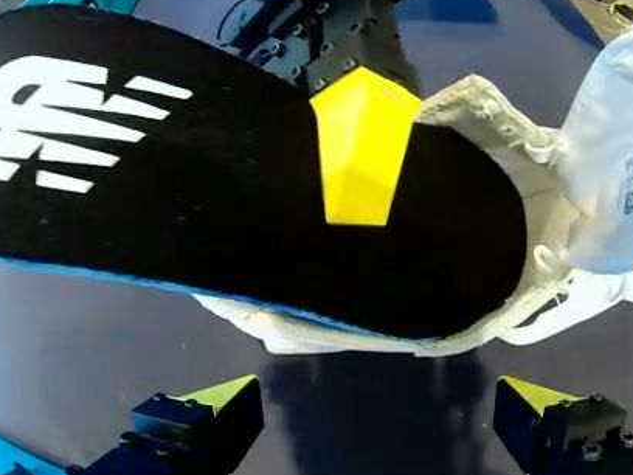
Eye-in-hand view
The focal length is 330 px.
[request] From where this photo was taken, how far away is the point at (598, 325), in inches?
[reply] about 6.4 in
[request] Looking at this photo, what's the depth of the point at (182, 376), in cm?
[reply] about 20.3 cm
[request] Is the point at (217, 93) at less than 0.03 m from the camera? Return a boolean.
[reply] false
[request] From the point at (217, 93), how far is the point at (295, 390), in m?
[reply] about 0.174 m
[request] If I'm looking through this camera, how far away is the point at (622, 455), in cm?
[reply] about 3.3 cm
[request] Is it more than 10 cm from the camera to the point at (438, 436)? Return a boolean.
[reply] true
